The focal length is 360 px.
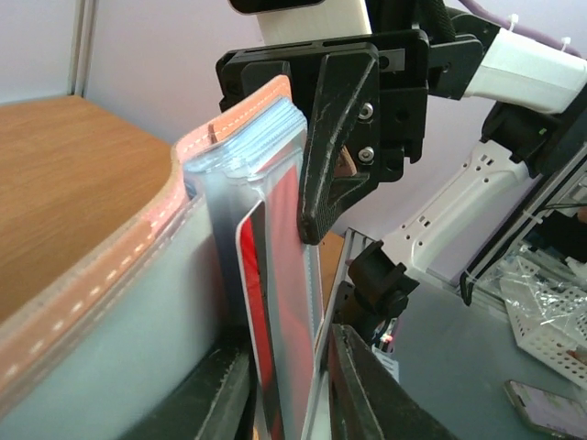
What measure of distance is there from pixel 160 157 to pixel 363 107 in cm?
68.2

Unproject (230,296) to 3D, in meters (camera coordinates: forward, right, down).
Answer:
(0.080, -0.013, 0.018)

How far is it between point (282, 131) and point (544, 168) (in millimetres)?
421

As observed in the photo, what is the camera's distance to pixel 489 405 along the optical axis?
0.552 metres

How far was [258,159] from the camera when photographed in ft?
0.276

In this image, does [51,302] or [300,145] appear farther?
[300,145]

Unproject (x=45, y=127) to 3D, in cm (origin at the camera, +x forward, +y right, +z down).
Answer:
(66.6, -45.9, -16.8)

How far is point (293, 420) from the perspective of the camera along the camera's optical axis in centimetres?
10.3

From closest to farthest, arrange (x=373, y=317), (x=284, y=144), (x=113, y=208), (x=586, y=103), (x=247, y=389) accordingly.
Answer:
(x=247, y=389) < (x=284, y=144) < (x=586, y=103) < (x=373, y=317) < (x=113, y=208)

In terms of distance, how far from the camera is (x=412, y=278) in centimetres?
47.0

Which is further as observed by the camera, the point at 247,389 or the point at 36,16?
the point at 36,16

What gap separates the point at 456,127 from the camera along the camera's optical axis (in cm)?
69.2

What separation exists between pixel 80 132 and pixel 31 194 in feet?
0.759

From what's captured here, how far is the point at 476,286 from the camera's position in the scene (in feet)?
2.676

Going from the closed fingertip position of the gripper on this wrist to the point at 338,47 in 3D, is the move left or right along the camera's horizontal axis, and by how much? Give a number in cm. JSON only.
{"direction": "right", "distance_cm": 2.0}

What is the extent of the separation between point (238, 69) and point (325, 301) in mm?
489

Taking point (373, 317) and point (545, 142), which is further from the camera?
point (373, 317)

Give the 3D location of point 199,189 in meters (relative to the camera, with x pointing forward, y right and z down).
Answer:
(0.068, -0.017, -0.005)

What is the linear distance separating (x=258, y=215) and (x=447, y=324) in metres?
0.716

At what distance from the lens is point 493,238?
29.39 inches

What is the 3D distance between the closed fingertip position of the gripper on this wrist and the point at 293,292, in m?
0.015

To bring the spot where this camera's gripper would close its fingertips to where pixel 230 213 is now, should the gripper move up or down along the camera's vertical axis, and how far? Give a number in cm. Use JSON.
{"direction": "up", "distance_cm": 3.5}

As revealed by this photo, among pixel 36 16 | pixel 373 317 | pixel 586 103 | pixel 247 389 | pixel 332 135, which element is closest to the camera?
pixel 247 389

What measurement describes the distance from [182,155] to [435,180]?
0.751 metres

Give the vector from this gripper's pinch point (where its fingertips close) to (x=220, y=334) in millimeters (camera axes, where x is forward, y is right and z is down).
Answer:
(-17, -16, -8)

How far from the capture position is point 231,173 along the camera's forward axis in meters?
0.072

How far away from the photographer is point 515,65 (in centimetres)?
31.2
